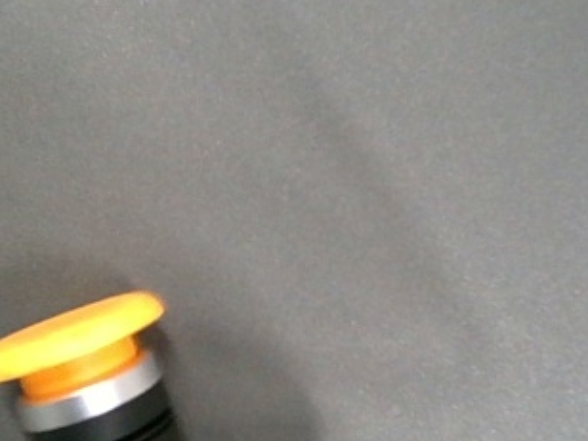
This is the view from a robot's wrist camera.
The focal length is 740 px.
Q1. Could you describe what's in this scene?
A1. Most of the view is a plain grey surface with soft, faint shadows across it. In the bottom left corner, partly cut off by the edge, is an object with a rounded yellow-orange top, a silver ring and a black lower part.

Q2. From where this photo was taken, how far away is the yellow-capped button near [104, 409] (millimetres)? Roughly is fine. Just the number.
A2. 140

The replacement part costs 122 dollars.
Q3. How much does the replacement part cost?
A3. 122 dollars

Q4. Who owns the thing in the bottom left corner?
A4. I can't tell who owns it from a photo.

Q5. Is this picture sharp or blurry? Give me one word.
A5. Blurry

